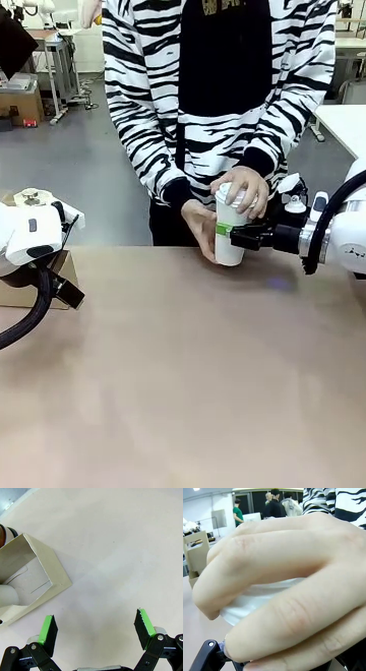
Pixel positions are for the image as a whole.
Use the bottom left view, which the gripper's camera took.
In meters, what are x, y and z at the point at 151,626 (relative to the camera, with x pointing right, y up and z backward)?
(0.050, -0.039, -0.102)

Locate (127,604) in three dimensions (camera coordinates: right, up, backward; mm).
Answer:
(63, -44, -232)

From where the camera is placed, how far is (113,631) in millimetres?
231

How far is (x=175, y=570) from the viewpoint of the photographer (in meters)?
0.224

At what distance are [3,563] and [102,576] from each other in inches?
6.78

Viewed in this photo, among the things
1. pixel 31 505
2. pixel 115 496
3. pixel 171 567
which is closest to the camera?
pixel 171 567

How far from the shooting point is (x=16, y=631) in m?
0.253

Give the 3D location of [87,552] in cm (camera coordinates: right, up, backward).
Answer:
(-0.7, 4.8, -24.6)

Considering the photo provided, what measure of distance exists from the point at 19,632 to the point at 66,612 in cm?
12.0

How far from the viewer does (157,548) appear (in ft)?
0.758

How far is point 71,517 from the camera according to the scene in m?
0.255

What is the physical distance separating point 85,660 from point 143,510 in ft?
1.036

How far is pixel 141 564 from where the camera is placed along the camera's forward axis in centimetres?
23.3

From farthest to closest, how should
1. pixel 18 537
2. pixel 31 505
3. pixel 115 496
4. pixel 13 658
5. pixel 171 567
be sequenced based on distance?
pixel 31 505 → pixel 115 496 → pixel 171 567 → pixel 18 537 → pixel 13 658

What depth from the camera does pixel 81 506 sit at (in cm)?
25.4

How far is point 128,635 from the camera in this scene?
0.227 metres

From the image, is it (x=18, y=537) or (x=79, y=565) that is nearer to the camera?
(x=18, y=537)

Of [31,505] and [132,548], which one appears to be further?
[31,505]

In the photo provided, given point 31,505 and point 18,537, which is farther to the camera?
point 31,505

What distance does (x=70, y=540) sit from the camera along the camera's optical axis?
0.252 meters

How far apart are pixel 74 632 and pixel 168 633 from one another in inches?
7.01

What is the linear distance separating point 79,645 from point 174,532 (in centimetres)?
28.4

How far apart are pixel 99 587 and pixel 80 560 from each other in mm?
59
